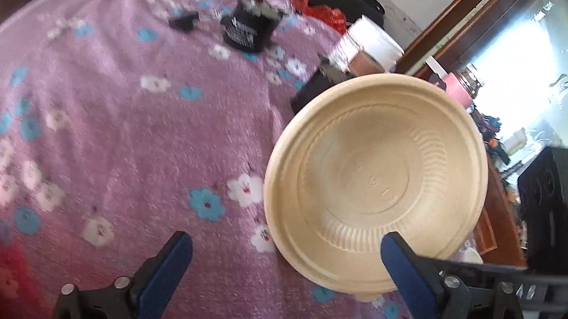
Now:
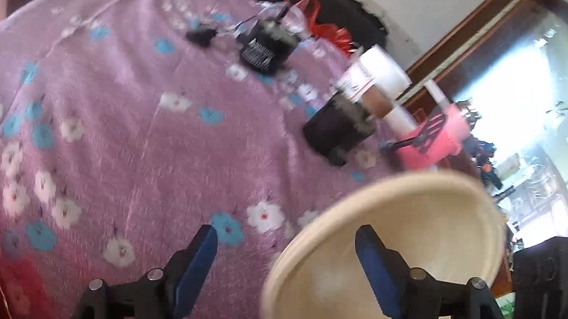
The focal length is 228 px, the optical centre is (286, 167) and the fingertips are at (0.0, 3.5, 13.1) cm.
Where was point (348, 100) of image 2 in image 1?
[338, 69]
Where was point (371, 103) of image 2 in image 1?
[358, 68]
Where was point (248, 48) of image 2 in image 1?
[231, 28]
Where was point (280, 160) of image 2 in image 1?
[263, 132]
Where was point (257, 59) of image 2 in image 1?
[241, 38]
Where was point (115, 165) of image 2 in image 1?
[96, 148]
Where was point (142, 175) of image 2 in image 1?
[121, 155]
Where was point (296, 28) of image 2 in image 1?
[280, 5]
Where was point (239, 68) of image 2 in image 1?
[223, 48]
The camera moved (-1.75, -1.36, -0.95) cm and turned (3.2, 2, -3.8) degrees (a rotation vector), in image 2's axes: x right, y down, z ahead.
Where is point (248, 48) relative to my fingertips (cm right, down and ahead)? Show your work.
Same point in image 1: (231, 28)
Lens distortion: too large to triangulate
Depth by eye ≈ 24.2 cm
Right of the camera ≈ -4.5 cm
Down from the camera ≈ -14.2 cm
Offset = (right, down, depth) - fingertips = (-4.5, -14.2, 24.2) - (0.0, 3.5, 13.1) = (-4.5, -17.7, 11.1) cm
Between the fingers? no
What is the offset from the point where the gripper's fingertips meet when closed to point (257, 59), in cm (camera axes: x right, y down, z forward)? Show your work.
Same point in image 1: (241, 38)
Lens distortion: too large to triangulate
Depth by eye ≈ 24.6 cm
Right of the camera ≈ -3.5 cm
Down from the camera ≈ -12.7 cm
Offset = (right, down, depth) - fingertips = (-3.5, -12.7, 24.6) - (0.0, 3.5, 13.1) = (-3.5, -16.2, 11.5) cm
Between the fingers? no
